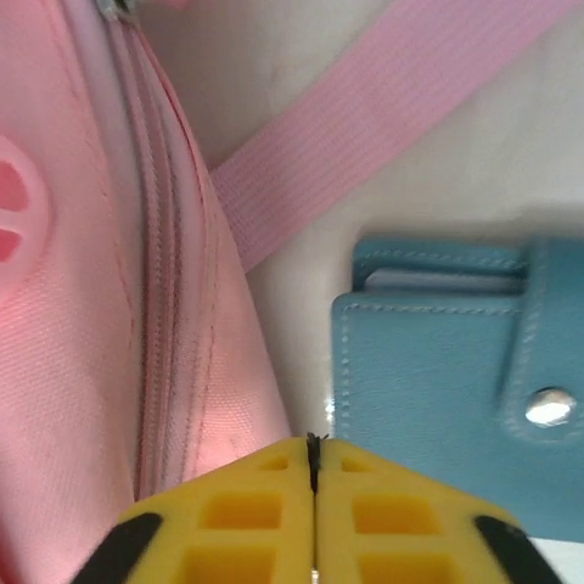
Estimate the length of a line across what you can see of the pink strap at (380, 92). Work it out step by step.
Physical span ~ 2.6 cm
Opposite edges: (346, 50), (418, 138)
Span in the image = sqrt((418 - 346)**2 + (138 - 50)**2) = 114 px
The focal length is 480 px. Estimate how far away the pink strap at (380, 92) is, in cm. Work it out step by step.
Depth = focal length * physical span / span in the image = 480 * 2.6 / 114 = 10.9 cm
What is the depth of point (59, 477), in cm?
8.4
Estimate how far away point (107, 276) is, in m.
0.09
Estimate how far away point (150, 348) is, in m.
0.10
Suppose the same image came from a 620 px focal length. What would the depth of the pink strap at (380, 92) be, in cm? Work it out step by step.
Depth = focal length * physical span / span in the image = 620 * 2.6 / 114 = 14.1 cm
